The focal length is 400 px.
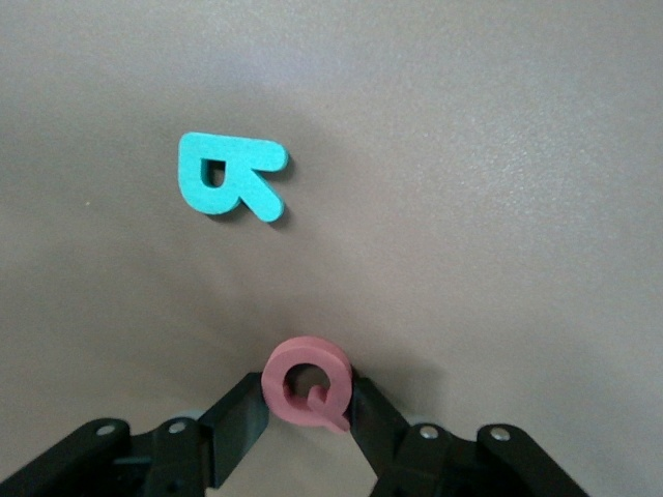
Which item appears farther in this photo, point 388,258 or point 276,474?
point 276,474

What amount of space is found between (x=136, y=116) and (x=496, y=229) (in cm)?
12.4

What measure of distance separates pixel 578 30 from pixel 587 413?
0.129 meters

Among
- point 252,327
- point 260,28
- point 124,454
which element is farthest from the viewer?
point 252,327

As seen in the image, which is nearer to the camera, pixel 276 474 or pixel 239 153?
pixel 239 153

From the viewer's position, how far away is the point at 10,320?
0.484ft

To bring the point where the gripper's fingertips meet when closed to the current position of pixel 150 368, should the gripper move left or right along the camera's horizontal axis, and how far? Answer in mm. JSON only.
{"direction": "left", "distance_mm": 58}

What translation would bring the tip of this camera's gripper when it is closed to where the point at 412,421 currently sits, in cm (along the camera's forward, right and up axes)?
(-1.6, 3.9, 0.0)

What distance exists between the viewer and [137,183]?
0.135 metres

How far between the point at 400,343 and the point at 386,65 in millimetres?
92

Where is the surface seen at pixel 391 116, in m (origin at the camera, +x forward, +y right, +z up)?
(0.126, 0.018, 0.043)

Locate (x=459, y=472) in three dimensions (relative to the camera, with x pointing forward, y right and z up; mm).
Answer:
(99, 31, -55)

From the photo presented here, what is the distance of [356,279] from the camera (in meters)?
0.138

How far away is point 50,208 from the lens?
0.452 feet

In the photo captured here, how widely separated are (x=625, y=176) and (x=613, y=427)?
0.091 metres

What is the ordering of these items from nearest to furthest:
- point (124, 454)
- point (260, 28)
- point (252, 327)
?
point (124, 454) < point (260, 28) < point (252, 327)

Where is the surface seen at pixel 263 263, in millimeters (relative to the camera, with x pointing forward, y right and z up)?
(138, -24, -4)

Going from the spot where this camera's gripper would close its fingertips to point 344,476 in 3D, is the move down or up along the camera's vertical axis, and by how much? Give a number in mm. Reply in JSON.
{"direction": "down", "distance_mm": 25}

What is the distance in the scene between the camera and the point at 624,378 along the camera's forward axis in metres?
0.142

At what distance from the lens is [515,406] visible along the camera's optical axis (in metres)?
0.146

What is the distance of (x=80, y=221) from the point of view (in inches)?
5.45

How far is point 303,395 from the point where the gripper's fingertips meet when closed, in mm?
19

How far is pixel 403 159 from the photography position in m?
0.129

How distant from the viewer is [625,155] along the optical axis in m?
0.126

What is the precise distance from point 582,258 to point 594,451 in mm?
75

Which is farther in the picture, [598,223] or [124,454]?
[598,223]

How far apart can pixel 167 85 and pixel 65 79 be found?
0.033 metres
